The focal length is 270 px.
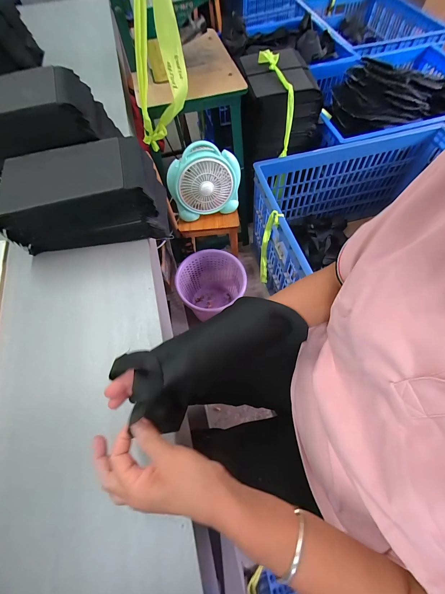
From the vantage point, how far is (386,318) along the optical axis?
0.775 ft

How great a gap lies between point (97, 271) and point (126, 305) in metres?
0.099

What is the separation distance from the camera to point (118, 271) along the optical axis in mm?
522

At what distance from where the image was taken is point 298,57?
3.293 feet

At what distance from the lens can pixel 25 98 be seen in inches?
19.44

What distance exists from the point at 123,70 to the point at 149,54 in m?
0.400

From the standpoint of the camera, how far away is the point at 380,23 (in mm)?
1748

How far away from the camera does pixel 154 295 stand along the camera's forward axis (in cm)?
49.4

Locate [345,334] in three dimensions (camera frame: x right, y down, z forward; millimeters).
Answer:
(140, 42, 301)

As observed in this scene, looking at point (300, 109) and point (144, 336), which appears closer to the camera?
point (144, 336)

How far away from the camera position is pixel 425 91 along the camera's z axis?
3.595 feet

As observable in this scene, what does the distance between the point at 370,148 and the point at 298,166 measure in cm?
31.1

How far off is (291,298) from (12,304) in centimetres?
51.1

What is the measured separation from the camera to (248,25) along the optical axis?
1.958 metres

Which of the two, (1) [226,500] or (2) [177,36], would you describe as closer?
(1) [226,500]

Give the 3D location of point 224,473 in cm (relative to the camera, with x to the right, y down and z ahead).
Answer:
(0.2, 18.5, 27.9)

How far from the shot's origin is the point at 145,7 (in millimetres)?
663

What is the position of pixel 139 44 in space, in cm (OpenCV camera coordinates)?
(-21.6, -65.9, 69.2)

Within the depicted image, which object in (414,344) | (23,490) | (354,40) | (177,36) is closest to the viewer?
(414,344)

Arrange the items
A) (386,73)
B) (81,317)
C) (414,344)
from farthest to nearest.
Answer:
(386,73) → (81,317) → (414,344)

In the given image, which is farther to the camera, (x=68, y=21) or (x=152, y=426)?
(x=68, y=21)

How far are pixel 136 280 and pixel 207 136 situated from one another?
1.642 metres

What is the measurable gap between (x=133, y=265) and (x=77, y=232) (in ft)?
0.387
